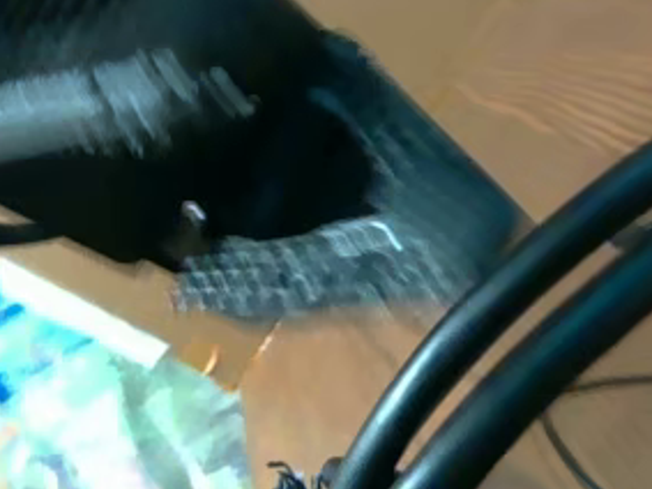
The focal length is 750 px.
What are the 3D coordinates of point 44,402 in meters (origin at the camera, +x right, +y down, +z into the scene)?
(-0.370, 0.209, 0.968)

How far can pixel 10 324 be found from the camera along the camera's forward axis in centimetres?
92.5

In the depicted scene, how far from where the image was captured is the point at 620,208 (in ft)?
0.238

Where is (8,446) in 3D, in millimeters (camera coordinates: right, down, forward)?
(-426, 271, 980)

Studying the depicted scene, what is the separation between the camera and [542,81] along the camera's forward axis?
69.6 cm

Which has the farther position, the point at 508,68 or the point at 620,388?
the point at 508,68

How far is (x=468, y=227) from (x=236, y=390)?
3.037 feet

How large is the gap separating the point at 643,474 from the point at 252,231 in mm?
298

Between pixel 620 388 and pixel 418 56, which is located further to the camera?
pixel 418 56

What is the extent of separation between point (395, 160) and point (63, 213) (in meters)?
0.063

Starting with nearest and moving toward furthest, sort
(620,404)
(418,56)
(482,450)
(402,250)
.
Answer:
1. (482,450)
2. (402,250)
3. (620,404)
4. (418,56)

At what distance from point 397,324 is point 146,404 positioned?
1.509 ft

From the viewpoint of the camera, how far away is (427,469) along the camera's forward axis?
6.9 centimetres

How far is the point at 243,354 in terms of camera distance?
99.1 centimetres

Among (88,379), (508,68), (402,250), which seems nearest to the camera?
(402,250)

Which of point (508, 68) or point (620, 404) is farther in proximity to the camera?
point (508, 68)

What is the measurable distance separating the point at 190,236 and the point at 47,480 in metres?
0.976

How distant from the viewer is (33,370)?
951 millimetres

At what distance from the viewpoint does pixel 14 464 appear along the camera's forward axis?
991 millimetres

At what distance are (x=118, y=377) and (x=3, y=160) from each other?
895mm

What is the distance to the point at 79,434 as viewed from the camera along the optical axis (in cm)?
99.2

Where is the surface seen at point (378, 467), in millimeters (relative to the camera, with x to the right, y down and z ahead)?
(5, 23, 77)

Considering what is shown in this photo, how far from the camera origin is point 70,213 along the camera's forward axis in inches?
5.56
